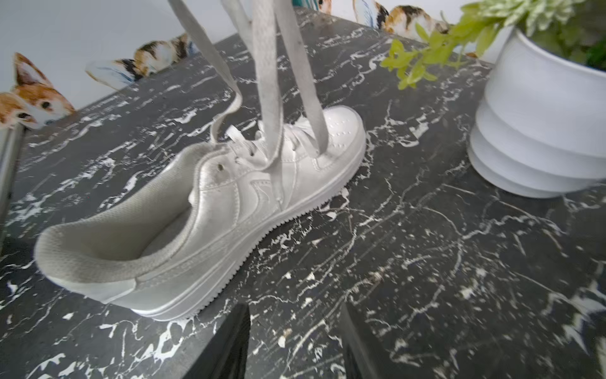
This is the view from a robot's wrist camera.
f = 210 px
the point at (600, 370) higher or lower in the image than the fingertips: Lower
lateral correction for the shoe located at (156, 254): 90 mm to the left
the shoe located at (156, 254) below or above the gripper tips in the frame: Above
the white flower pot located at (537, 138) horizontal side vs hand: Right
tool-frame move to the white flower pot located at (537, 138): 179 mm to the right, 51 mm up and 96 mm forward
